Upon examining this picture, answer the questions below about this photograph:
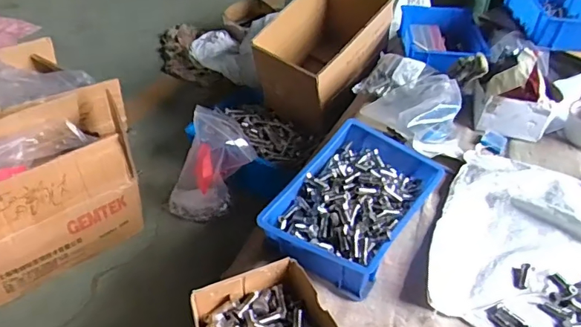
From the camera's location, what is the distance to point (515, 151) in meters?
0.93

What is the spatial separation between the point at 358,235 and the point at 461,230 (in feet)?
0.64

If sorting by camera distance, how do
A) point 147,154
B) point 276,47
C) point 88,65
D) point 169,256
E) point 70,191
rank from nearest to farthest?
point 70,191, point 169,256, point 276,47, point 147,154, point 88,65

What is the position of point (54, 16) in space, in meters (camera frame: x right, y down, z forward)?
(-1.063, -0.661, 2.162)

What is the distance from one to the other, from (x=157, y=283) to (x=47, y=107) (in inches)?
18.06

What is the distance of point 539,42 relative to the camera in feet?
3.48

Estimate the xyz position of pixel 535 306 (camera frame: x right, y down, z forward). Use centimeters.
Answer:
(33.1, 19.3, 64.9)

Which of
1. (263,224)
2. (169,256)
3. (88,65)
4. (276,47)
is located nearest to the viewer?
(263,224)

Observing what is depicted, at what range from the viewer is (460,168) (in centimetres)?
84.6

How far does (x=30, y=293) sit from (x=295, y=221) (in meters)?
0.65

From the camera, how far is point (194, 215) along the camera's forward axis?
116.1 centimetres

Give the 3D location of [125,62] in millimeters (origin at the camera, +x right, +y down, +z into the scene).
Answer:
(-616, -380, 1797)

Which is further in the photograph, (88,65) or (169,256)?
(88,65)

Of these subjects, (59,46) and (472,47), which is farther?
(59,46)

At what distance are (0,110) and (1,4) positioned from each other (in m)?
1.46

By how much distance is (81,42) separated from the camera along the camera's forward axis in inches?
77.42

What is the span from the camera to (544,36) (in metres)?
1.05

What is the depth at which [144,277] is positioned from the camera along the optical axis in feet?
3.42

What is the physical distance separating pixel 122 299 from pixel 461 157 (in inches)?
29.01

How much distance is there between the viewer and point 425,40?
1227mm

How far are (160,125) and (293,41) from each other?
54.9 cm

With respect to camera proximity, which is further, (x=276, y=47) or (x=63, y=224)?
(x=276, y=47)

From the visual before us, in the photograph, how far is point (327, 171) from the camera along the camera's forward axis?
29.16 inches
